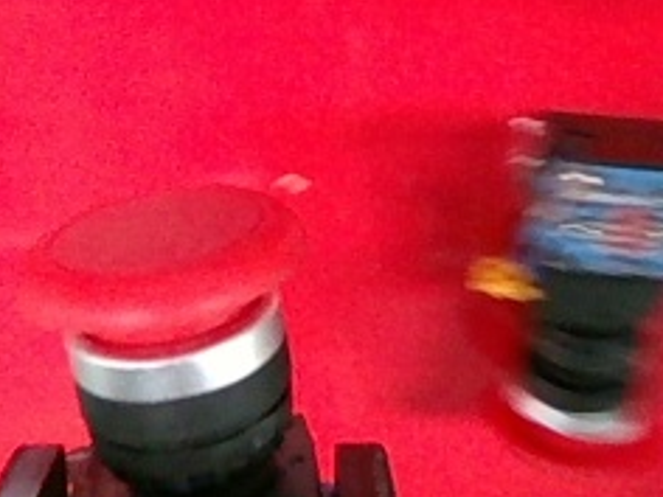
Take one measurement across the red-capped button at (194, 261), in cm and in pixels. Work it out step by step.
Physical size ≈ 3.7 cm
Edge pixels: (25, 303), (301, 235)
Size in pixels = √((301 − 25)² + (303 − 235)²) = 284 px
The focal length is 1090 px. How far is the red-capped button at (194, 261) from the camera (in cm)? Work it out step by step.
Distance = focal length × physical size ÷ size in pixels = 1090 × 3.7 ÷ 284 = 14.2 cm
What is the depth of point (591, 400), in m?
0.236
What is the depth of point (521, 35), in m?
0.233
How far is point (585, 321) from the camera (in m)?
0.231
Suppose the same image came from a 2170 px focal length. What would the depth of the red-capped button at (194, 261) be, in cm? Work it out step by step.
Distance = focal length × physical size ÷ size in pixels = 2170 × 3.7 ÷ 284 = 28.3 cm
